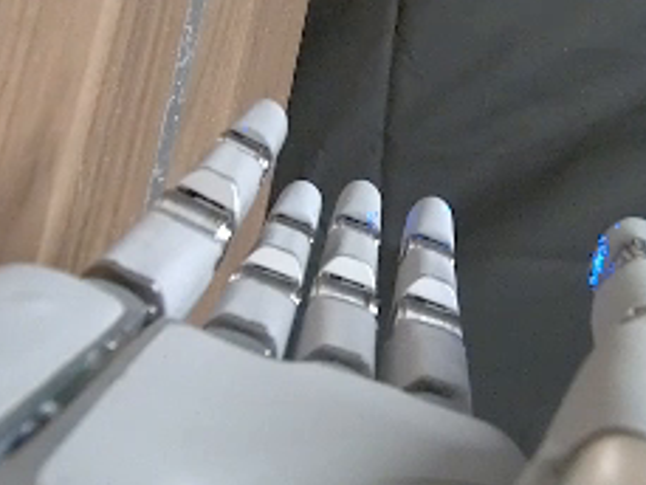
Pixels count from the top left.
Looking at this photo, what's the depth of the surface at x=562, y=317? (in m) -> around 0.575 meters
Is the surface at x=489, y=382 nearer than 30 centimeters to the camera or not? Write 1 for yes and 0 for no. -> 0
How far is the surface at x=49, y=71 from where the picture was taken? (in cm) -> around 21.1 centimeters
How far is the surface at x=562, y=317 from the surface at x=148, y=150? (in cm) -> around 42.7 centimeters
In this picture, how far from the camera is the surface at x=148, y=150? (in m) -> around 0.297 meters
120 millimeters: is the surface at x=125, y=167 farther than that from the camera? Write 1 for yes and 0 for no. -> 1
